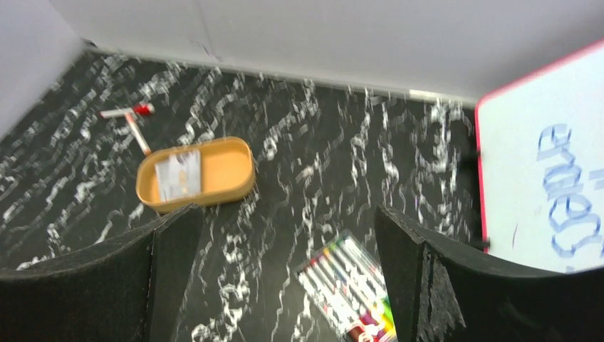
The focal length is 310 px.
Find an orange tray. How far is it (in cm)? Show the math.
Position in the image: (227, 160)
Endpoints: (136, 186), (253, 165)
Span in the image = √((253 − 136)² + (186 − 165)²) = 119 px
True span ≈ 19.1 cm
Depth = focal length × true span ÷ span in the image = 310 × 19.1 ÷ 119 = 49.8 cm
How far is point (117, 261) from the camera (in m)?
0.080
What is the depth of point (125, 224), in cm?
51.4
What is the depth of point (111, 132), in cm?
61.9
